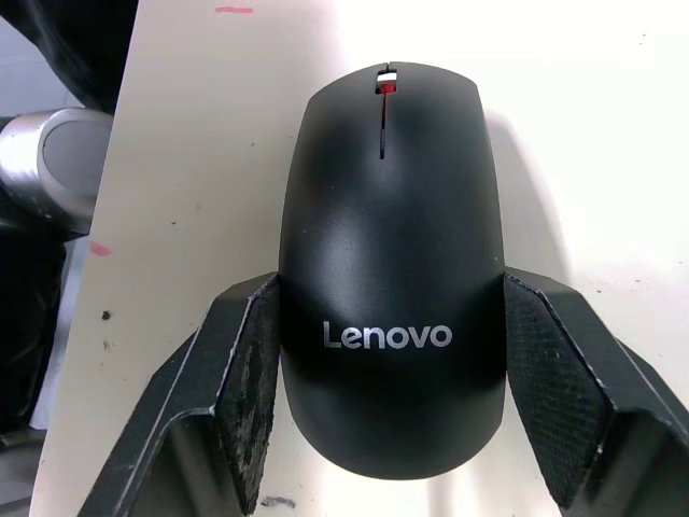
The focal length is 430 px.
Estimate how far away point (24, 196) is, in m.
0.272
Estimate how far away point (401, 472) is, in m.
0.085
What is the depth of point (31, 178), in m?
0.268
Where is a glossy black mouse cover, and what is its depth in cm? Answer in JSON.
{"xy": [393, 263], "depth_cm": 8.5}
